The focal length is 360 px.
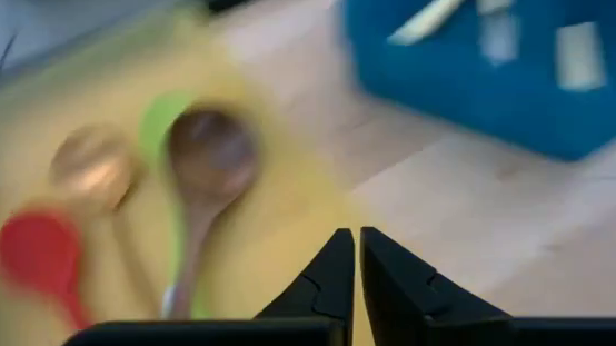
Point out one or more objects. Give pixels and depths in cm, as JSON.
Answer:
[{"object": "yellow tray", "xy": [16, 140], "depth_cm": 24.6}]

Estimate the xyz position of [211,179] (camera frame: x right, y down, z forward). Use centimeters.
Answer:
(-5.9, 0.4, 22.2)

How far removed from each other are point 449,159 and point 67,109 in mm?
262

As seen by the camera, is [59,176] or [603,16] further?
[603,16]

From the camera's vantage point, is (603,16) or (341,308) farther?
(603,16)

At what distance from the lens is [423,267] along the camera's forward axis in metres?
0.076

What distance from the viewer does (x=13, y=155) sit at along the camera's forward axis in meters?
0.248

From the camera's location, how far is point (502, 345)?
0.036 metres

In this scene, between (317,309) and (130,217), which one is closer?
(317,309)

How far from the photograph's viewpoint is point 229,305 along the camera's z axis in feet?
0.657

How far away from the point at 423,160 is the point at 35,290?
235mm

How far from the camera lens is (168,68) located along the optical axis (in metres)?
0.286

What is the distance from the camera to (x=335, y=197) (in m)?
0.221

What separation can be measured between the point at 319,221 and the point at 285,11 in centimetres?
19.2

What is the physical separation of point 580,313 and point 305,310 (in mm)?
189

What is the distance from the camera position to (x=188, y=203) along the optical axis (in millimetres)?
214

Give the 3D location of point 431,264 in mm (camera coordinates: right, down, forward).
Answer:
(69, 51, 197)

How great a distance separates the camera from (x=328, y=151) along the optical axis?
0.237 m
